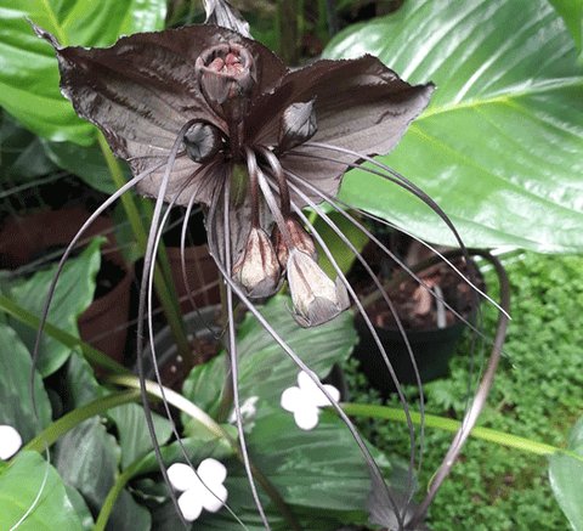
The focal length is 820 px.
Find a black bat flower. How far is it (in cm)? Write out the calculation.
Pixel: (243, 142)
Opposite edges: (35, 29), (338, 190)
Size in the image = sqrt((338 - 35)^2 + (190 - 29)^2) = 343 px
Physical size: about 16.1 cm
Distance from the camera = focal length * physical size / size in the image = 820 * 16.1 / 343 = 38.5 cm
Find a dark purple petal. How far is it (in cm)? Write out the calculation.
Pixel: (150, 90)
Opposite edges: (72, 102), (286, 68)
Size in the image = sqrt((286 - 72)^2 + (102 - 68)^2) = 217 px
Physical size: about 10.1 cm
Distance from the camera = focal length * physical size / size in the image = 820 * 10.1 / 217 = 38.2 cm
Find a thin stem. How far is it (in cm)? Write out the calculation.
Pixel: (476, 397)
Opposite edges: (415, 526), (505, 274)
Size in the image = sqrt((505 - 415)^2 + (526 - 274)^2) = 268 px
Physical size: about 17.3 cm
Distance from the camera = focal length * physical size / size in the image = 820 * 17.3 / 268 = 52.9 cm
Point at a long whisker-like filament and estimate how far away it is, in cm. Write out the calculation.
Pixel: (374, 335)
Opposite edges: (306, 197), (406, 510)
Size in the image = sqrt((406 - 306)^2 + (510 - 197)^2) = 329 px
Physical size: about 14.8 cm
Distance from the camera = focal length * physical size / size in the image = 820 * 14.8 / 329 = 36.9 cm
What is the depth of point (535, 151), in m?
0.556
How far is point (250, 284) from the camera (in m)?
0.367
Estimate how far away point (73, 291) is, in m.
0.694
